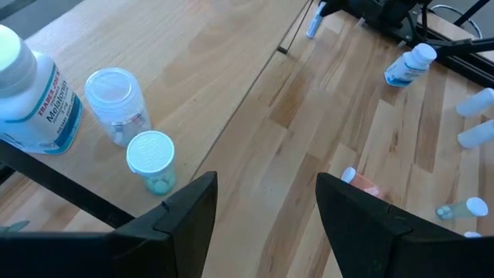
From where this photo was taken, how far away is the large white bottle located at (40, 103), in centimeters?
about 15cm
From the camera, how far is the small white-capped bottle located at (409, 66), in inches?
about 18in
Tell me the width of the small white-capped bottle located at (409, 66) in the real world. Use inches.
about 2in
